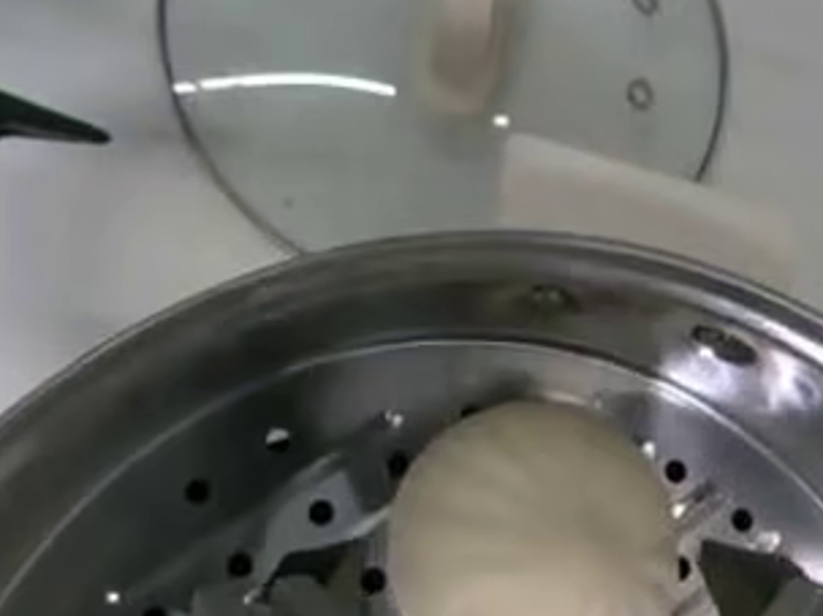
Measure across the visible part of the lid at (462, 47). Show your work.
Actual span: about 28.4 cm
Endpoints: (164, 47), (723, 47)
Span in pixels = 723 - 164 = 559 px
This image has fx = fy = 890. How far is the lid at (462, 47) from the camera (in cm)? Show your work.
Depth = focal length * actual span / span in pixels = 890 * 28.4 / 559 = 45.2 cm
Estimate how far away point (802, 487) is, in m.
0.259
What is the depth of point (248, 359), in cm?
24.2
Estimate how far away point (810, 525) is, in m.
0.261
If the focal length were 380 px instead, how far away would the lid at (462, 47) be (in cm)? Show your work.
Depth = focal length * actual span / span in pixels = 380 * 28.4 / 559 = 19.3 cm
